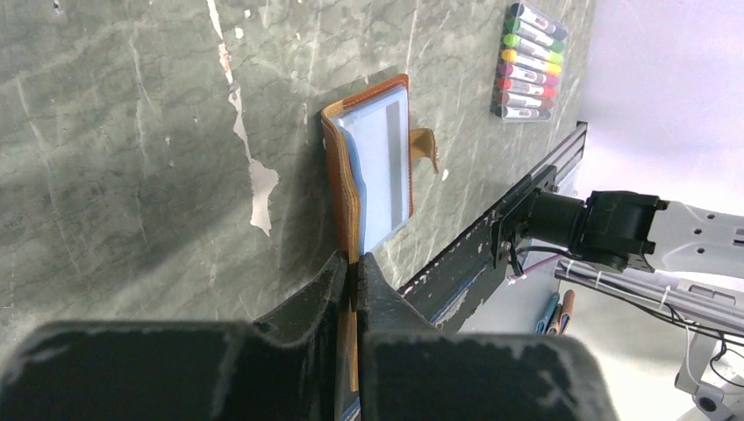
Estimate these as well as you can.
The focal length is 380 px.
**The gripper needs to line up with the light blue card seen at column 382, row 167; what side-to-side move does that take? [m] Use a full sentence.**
The left/right displacement of the light blue card seen at column 382, row 167 relative to the tool tip is 0.012 meters right.

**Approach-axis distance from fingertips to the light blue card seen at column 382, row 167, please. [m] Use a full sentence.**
For the fingertips to be even with the light blue card seen at column 382, row 167, the arm must advance 0.079 meters.

